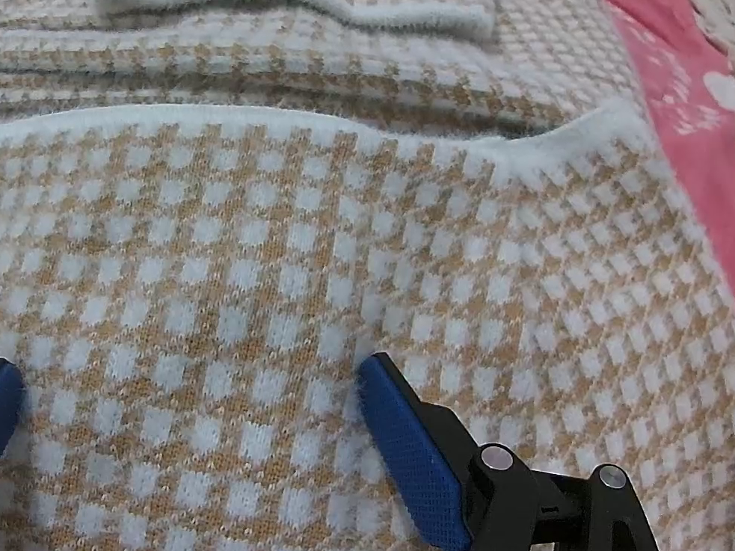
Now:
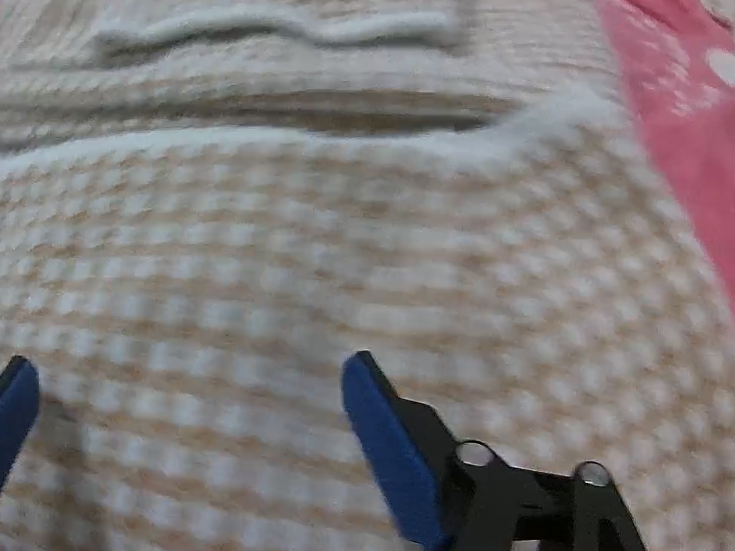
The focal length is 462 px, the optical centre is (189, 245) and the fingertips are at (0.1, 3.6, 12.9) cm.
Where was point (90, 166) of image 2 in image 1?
[107, 141]
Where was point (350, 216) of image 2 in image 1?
[410, 226]
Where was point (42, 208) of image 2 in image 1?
[48, 188]
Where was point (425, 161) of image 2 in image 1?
[479, 166]
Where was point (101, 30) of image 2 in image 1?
out of view
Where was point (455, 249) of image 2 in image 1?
[505, 260]
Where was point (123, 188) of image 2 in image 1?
[153, 171]
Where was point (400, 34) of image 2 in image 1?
[434, 24]
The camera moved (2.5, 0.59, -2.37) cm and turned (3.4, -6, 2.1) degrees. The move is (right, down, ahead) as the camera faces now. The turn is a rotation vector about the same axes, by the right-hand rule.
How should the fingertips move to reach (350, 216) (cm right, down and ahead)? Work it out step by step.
In image 1: (410, 226)
Lens distortion: too large to triangulate
Depth ≈ 14.6 cm
Right of the camera ≈ 5.3 cm
Down from the camera ≈ -0.9 cm
Offset = (right, down, depth) - fingertips = (5.3, -0.9, 14.6) - (0.1, 3.6, 12.9) = (5.2, -4.5, 1.7) cm
Would closing now pinch that exact spot? no
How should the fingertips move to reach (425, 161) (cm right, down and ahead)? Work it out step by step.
In image 1: (479, 166)
Lens distortion: too large to triangulate
Depth ≈ 15.0 cm
Right of the camera ≈ 8.5 cm
Down from the camera ≈ -3.0 cm
Offset = (right, down, depth) - fingertips = (8.5, -3.0, 15.0) - (0.1, 3.6, 12.9) = (8.4, -6.6, 2.1) cm
Would closing now pinch that exact spot? no
